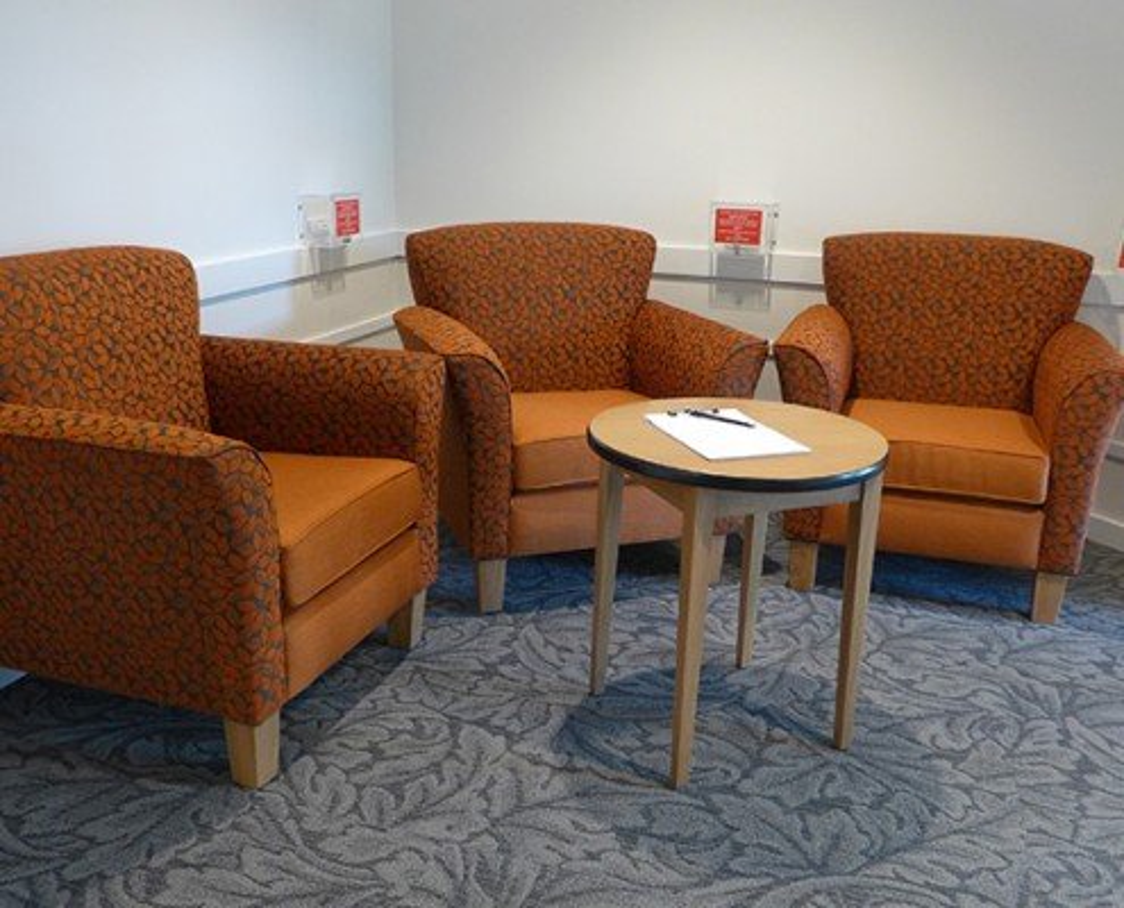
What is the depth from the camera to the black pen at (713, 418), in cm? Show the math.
Edges: (684, 409), (755, 425)
Physical size parallel to the image plane ≈ 14.3 cm
Size in pixels = √((755 − 684)² + (425 − 409)²) = 73 px
Focal length ≈ 1070 px
Depth = focal length × physical size / size in pixels = 1070 × 14.3 / 73 = 209.6 cm
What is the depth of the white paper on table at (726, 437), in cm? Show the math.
Edges: (645, 415), (809, 451)
Physical size parallel to the image plane ≈ 31.1 cm
Size in pixels = √((809 − 645)² + (451 − 415)²) = 168 px
Depth = focal length × physical size / size in pixels = 1070 × 31.1 / 168 = 198.1 cm
